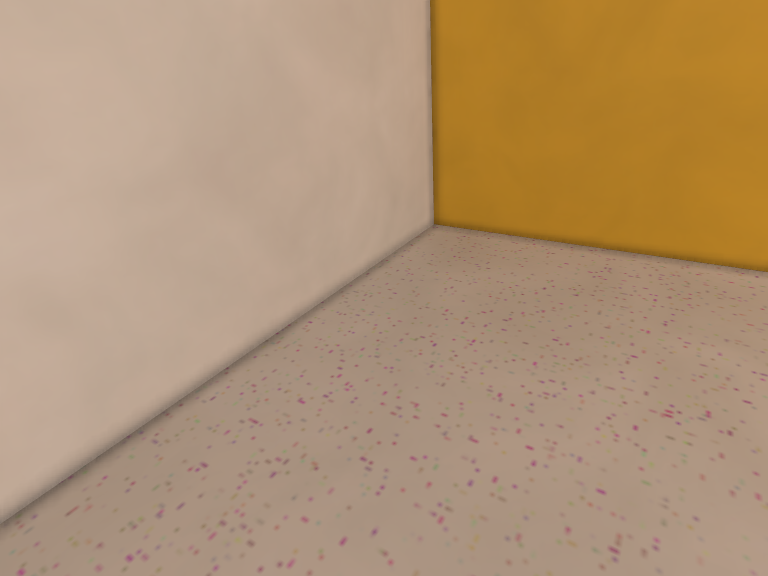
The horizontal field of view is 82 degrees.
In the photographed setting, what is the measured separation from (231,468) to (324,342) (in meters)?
0.37

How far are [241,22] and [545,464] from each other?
959mm

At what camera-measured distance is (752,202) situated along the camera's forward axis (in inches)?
45.36

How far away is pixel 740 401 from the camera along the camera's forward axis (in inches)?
31.13

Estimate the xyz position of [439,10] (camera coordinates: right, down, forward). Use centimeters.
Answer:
(17.2, -86.1, 137.0)

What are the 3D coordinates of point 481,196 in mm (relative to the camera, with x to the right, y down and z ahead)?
(344, -322, 1556)

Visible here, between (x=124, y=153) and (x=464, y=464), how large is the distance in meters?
0.74

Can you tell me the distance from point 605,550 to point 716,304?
2.565 feet

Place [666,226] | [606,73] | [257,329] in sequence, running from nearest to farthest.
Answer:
1. [257,329]
2. [606,73]
3. [666,226]

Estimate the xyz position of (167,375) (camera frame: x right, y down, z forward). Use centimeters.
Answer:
(-42.4, 17.1, 86.4)

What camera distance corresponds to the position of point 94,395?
75.4 centimetres

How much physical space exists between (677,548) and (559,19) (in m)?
1.25

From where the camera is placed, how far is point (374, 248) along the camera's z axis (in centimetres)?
139.5

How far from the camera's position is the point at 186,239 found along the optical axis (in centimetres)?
83.9

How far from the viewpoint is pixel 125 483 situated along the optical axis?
72.4 cm

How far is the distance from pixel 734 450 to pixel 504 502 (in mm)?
386

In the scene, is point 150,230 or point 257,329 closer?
point 150,230

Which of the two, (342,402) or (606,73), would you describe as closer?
(342,402)

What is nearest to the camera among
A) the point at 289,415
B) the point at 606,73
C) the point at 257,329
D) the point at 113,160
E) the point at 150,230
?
the point at 113,160

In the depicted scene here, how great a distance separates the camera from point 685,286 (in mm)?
1162

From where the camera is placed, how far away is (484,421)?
31.12 inches

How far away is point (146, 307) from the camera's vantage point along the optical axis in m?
0.80

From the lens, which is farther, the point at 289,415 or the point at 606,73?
the point at 606,73
